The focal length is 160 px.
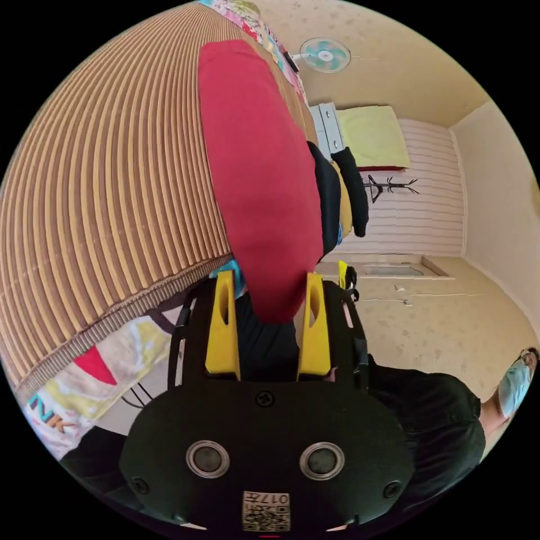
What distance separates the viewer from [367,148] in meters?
1.345

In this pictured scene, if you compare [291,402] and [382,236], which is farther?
[382,236]

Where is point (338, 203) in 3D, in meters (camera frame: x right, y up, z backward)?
(0.231, 0.250, -0.485)

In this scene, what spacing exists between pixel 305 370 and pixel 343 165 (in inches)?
27.06

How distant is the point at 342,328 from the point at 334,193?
1.590ft

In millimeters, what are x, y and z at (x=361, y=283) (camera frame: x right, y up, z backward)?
(905, -70, -1457)

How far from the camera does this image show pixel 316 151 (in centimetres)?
33.1

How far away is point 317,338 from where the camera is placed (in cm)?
7.4

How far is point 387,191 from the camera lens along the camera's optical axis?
5.396 feet

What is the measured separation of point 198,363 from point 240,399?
2.8 centimetres

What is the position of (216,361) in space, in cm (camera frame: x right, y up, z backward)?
(-2.5, -3.8, -6.3)

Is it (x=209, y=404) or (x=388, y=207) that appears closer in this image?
(x=209, y=404)

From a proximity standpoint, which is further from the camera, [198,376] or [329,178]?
[329,178]

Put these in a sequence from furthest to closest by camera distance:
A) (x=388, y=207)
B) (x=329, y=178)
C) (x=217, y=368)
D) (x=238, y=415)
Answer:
(x=388, y=207) > (x=329, y=178) > (x=217, y=368) > (x=238, y=415)

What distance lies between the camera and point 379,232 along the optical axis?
1.954 m

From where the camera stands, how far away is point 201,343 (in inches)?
2.74

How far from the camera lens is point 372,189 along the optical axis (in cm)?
168.9

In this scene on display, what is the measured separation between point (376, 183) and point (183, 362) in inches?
98.64

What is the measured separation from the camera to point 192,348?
0.067 m

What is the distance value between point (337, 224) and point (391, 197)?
6.691 ft

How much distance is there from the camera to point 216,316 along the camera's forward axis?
0.083 metres

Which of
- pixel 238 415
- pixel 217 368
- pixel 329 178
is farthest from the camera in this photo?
pixel 329 178
